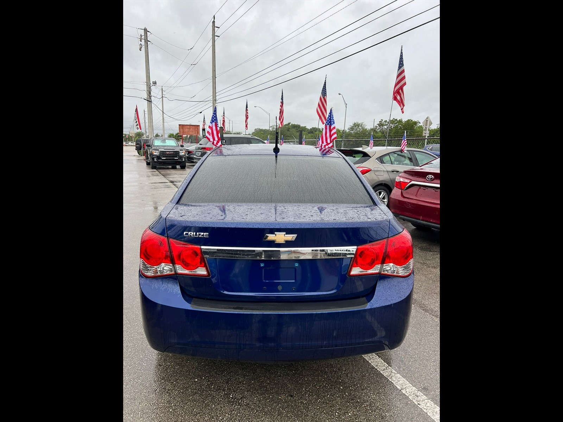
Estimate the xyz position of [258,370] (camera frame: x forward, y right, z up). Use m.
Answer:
(2.27, -0.16, -1.14)

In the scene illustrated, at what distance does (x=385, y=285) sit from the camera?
1897 mm

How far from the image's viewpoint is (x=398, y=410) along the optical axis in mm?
1935

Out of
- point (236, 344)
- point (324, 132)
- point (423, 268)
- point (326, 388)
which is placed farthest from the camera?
point (324, 132)

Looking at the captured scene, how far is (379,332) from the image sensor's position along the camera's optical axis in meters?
1.85

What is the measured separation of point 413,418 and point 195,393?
1341 mm

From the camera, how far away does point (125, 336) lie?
8.87 feet

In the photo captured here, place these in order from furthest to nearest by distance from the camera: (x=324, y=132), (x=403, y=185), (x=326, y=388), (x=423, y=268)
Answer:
(x=324, y=132), (x=403, y=185), (x=423, y=268), (x=326, y=388)

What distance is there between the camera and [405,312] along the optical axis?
6.31 ft

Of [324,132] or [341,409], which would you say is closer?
[341,409]

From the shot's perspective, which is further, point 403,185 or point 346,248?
point 403,185

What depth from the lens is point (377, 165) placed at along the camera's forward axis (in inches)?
305

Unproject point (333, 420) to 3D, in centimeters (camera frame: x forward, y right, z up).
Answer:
(185, 30, -122)

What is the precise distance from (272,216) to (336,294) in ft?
1.91

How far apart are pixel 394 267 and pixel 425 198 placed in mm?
3694

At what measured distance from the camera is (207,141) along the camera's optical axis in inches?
802

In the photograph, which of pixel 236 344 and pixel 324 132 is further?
pixel 324 132

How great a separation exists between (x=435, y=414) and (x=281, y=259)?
133cm

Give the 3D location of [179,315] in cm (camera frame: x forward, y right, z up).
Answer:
(178, -57, -58)

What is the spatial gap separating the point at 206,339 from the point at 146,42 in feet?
139

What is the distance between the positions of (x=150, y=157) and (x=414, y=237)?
20794 millimetres

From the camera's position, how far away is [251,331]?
1.74m

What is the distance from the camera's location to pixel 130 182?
13.7 metres
